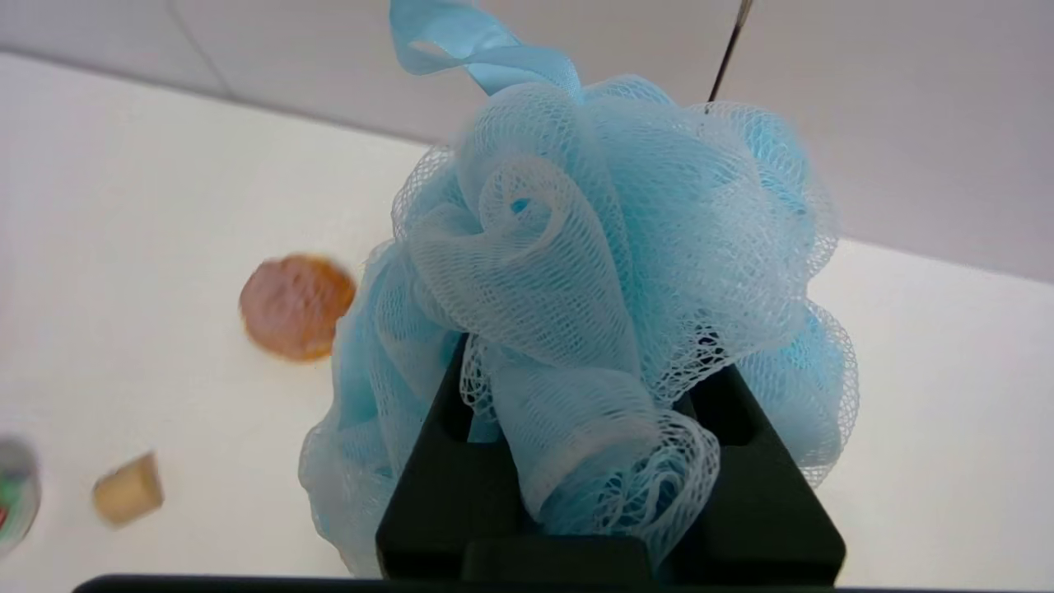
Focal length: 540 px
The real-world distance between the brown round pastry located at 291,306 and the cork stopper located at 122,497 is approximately 160 millimeters.
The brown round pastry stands 57 millimeters high.
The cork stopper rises 20 millimeters from the work surface.
